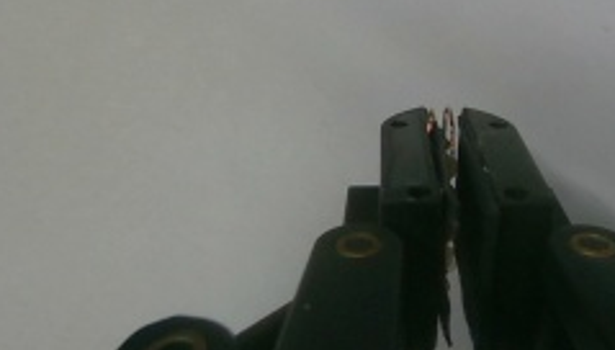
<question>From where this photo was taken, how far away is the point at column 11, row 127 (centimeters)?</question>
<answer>about 17.9 centimeters</answer>
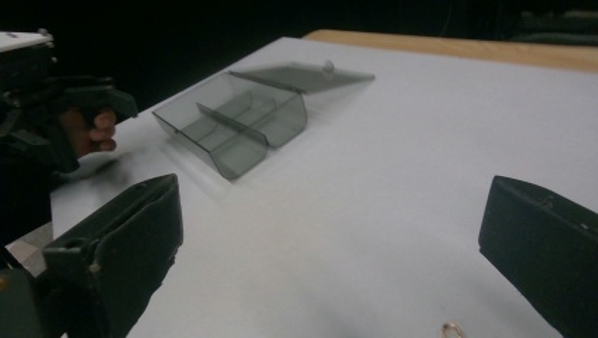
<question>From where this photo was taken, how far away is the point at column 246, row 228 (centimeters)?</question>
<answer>about 26.6 centimeters</answer>
